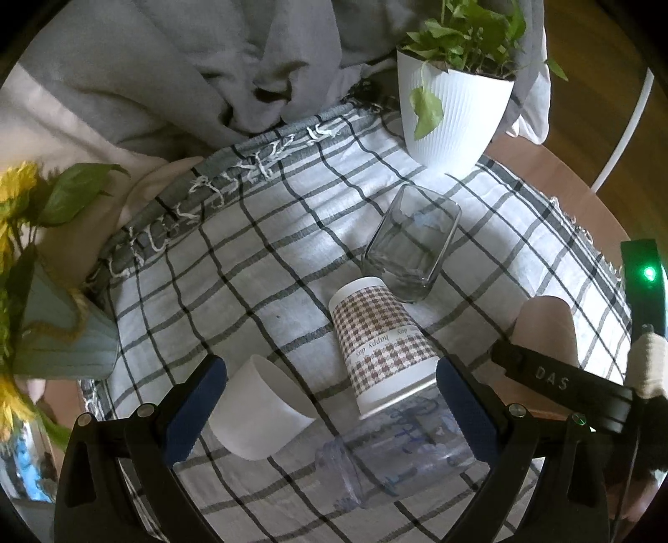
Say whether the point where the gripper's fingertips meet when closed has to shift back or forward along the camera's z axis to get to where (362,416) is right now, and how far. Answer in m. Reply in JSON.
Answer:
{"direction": "forward", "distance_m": 0.019}

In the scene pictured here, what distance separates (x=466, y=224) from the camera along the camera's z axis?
0.260 metres

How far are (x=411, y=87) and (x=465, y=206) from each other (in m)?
0.153

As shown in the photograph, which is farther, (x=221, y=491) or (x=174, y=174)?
(x=174, y=174)

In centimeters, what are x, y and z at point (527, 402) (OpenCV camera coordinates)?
(12.7, 7.7, 11.7)

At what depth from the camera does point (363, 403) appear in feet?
0.495

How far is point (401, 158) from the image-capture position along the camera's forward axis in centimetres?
31.3

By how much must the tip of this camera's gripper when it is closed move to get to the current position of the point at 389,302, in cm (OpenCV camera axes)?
(4.3, -2.1, 5.1)

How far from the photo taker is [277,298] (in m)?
0.247

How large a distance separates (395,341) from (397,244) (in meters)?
0.082

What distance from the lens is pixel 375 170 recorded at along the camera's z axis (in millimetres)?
306

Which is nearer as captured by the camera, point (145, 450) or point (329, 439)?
point (145, 450)

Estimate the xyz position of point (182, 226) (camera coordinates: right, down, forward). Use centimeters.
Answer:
(-20.0, -7.7, 29.9)

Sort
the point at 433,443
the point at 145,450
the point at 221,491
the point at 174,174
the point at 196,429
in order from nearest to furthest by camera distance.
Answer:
the point at 145,450 → the point at 196,429 → the point at 433,443 → the point at 221,491 → the point at 174,174

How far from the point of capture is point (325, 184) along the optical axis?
30.4 centimetres

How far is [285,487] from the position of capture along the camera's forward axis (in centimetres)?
17.1

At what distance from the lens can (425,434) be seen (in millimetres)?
128

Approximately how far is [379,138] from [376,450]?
376 millimetres

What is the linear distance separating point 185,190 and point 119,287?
6.77 inches

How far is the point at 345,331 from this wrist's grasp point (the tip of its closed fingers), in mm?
51

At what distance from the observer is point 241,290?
25.6cm

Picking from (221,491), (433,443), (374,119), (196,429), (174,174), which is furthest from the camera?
(374,119)

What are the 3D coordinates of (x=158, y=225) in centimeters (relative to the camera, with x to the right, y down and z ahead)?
(-23.1, -7.7, 28.2)

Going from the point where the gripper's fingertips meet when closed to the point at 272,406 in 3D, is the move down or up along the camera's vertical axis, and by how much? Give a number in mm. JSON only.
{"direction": "down", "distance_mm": 42}

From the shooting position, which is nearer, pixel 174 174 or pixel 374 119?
pixel 174 174

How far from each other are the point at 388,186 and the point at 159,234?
30.8 cm

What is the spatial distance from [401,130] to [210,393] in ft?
1.292
